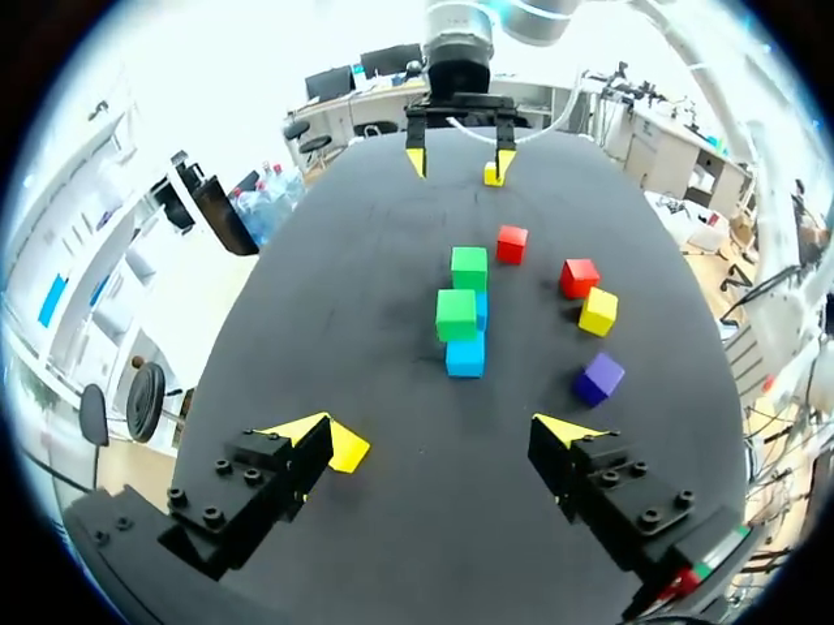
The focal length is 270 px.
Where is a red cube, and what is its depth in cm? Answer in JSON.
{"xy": [511, 248], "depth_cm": 28.8}
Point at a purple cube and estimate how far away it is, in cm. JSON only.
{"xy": [594, 384], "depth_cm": 18.4}
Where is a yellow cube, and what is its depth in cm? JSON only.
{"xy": [597, 318], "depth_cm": 22.2}
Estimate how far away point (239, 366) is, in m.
0.270
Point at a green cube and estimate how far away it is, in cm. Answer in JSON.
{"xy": [456, 319], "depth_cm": 20.0}
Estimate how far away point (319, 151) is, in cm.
201.8
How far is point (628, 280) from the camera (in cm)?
27.0
